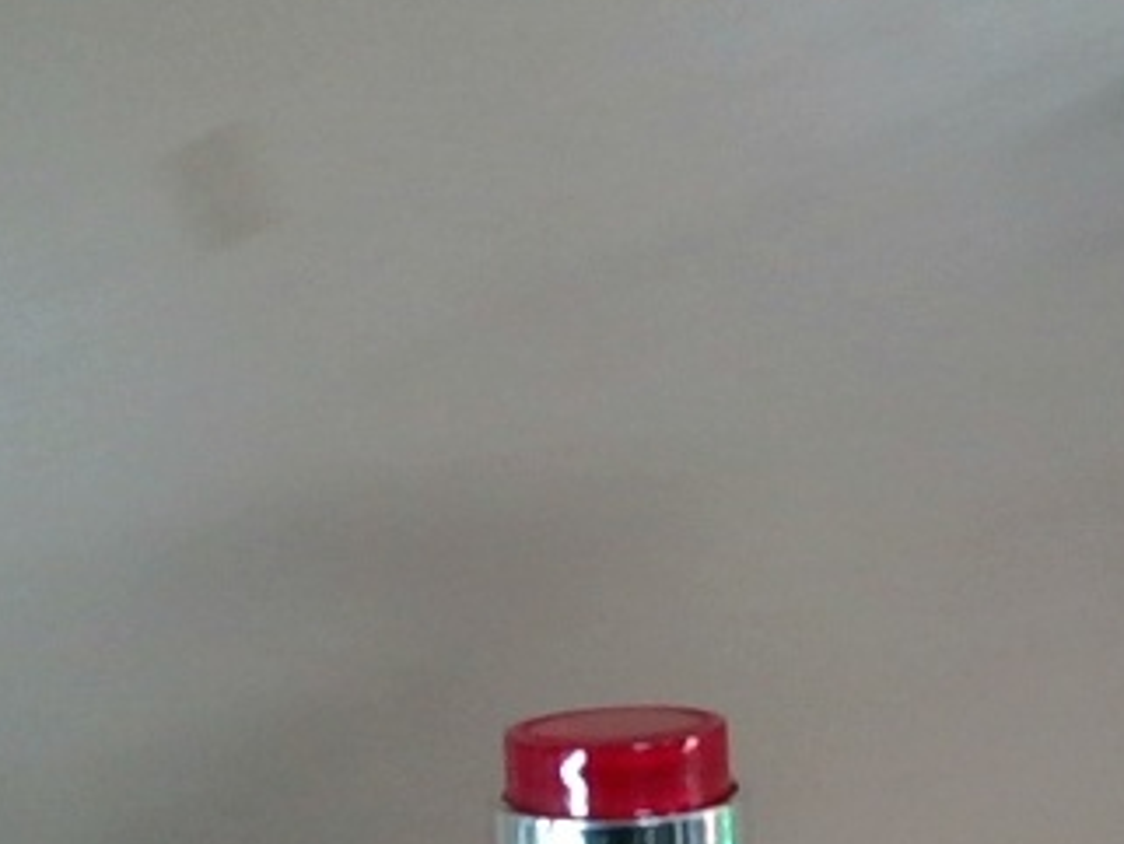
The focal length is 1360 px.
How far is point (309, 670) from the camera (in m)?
0.416
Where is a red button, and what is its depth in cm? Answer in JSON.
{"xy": [632, 758], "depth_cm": 13.9}
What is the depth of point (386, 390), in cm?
39.5
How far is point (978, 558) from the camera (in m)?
0.416
